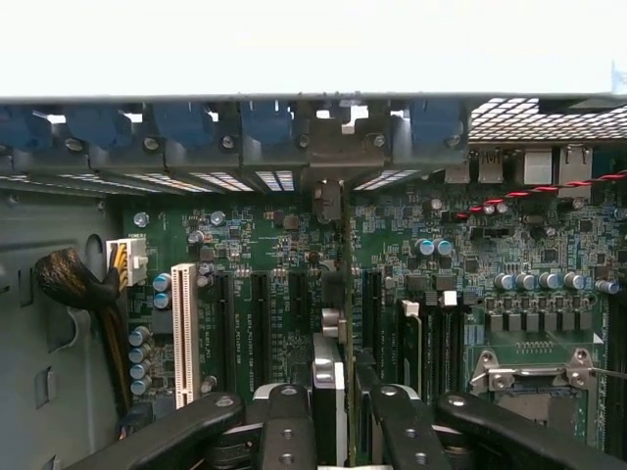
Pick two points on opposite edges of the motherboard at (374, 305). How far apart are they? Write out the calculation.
Actual size ≈ 27.5 cm
Edges: (127, 294), (607, 317)
Apparent size = √((607 - 127)² + (317 - 294)²) = 481 px
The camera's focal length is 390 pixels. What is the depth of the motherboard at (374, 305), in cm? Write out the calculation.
Distance from the camera = focal length × actual size / apparent size = 390 × 27.5 / 481 = 22.3 cm
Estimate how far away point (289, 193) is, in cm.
21.2
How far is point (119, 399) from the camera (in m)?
0.209
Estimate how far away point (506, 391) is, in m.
0.220
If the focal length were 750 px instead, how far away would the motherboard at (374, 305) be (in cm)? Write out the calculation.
Distance from the camera = focal length × actual size / apparent size = 750 × 27.5 / 481 = 42.9 cm
